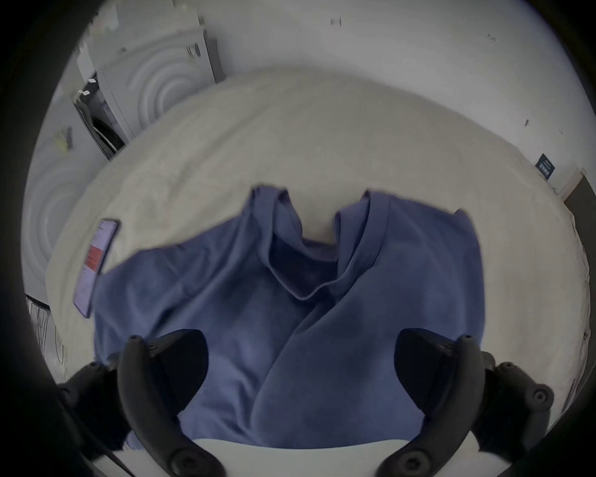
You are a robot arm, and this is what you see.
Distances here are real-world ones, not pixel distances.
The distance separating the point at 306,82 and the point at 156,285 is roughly 64cm.
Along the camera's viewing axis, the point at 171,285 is 14cm out.
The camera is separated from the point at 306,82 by 45cm.
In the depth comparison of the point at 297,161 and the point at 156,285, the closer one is the point at 156,285.
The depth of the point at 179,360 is 6cm.
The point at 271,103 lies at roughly 33cm from the camera.
